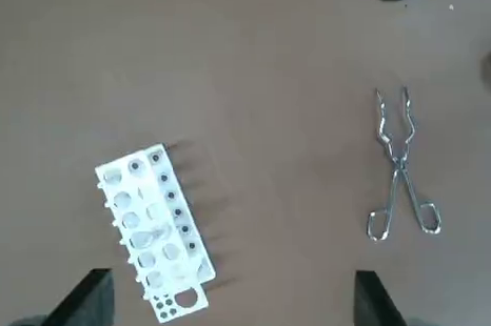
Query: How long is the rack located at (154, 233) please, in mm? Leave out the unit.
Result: 223
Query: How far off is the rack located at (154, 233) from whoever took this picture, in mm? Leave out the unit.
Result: 530
